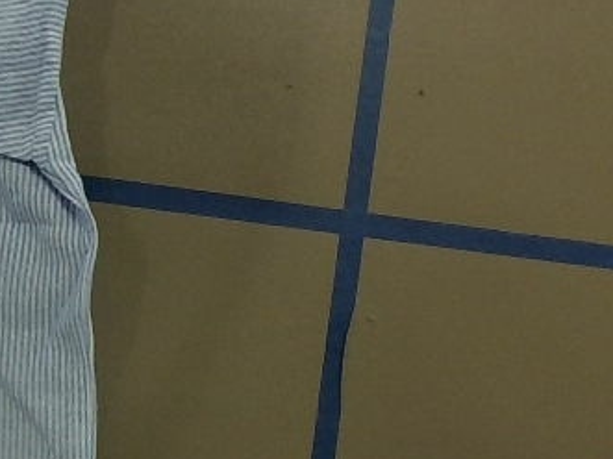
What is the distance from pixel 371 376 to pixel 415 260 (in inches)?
2.00

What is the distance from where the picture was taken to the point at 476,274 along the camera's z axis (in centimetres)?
35.9

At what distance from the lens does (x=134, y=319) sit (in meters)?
0.34

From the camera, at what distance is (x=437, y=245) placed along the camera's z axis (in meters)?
0.36

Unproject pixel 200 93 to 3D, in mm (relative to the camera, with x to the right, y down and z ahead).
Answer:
(-43, -55, 343)

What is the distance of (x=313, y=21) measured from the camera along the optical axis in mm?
352

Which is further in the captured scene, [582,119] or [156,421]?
[582,119]

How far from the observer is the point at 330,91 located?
35.2cm

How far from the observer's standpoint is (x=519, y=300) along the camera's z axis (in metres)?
0.36

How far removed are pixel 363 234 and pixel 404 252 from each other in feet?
0.06

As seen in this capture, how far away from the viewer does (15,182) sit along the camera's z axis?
32.2cm

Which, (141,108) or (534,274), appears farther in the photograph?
(534,274)

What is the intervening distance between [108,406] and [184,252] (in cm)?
6.8

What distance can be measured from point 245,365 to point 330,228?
0.07 meters

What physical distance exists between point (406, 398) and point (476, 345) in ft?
0.12

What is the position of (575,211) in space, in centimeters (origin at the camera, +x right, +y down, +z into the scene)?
(11.1, -0.7, 36.7)

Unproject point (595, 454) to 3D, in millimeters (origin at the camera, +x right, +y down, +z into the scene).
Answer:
(119, 93, 365)

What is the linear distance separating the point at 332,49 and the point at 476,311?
12.3cm

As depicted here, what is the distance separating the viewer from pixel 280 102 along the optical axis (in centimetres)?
34.8

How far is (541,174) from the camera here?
1.198 ft

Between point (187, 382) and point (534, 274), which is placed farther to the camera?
point (534, 274)
